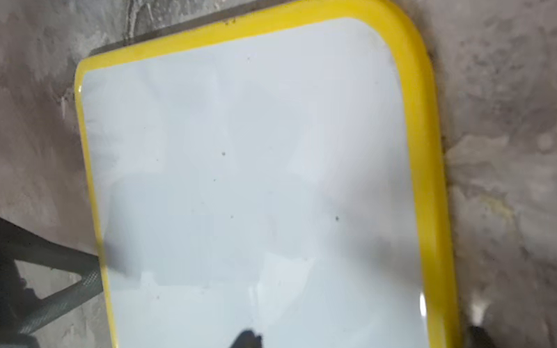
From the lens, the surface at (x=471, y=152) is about 9cm away.
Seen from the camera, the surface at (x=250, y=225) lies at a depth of 15cm.
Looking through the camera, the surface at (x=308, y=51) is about 11cm away.
